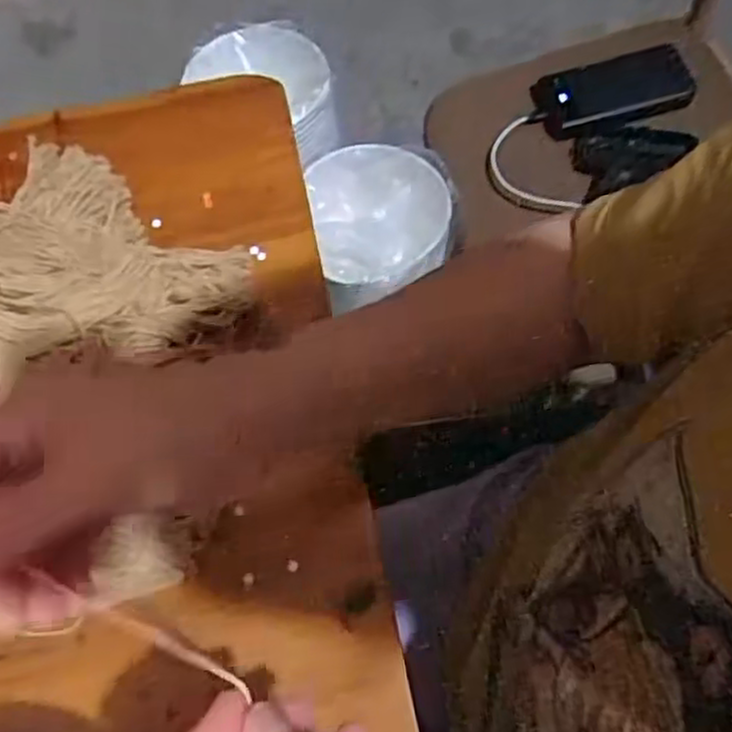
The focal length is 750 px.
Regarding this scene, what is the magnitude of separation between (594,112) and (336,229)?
11.85 inches

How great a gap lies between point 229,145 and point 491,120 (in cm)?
42.5

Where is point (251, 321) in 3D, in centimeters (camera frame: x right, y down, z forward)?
(-6.1, -2.4, 40.0)

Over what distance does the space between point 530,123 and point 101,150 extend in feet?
1.622

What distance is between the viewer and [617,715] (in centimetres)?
30.3

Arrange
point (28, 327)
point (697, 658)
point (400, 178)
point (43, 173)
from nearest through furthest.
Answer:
1. point (697, 658)
2. point (28, 327)
3. point (43, 173)
4. point (400, 178)

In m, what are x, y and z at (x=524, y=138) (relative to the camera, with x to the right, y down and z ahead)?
(0.168, -0.241, 0.798)

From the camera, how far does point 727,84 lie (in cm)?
76.1

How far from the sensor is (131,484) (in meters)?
0.366

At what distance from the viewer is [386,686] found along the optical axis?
35.2 centimetres

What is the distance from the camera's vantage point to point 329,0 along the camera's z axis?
1.374 m

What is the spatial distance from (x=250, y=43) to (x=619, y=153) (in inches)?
16.55

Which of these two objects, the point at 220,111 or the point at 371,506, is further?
the point at 220,111

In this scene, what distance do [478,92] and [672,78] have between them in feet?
0.646

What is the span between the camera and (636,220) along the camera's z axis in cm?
32.8

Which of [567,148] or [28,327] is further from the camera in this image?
[567,148]

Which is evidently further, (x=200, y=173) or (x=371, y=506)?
(x=200, y=173)

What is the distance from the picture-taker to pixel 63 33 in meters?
1.290

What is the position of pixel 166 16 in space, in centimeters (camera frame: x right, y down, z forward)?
(-34.8, -60.9, 131.2)

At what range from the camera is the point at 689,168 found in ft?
1.014

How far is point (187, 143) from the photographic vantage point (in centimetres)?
45.2

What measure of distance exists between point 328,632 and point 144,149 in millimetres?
297

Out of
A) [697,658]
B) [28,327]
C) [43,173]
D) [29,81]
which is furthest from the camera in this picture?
[29,81]
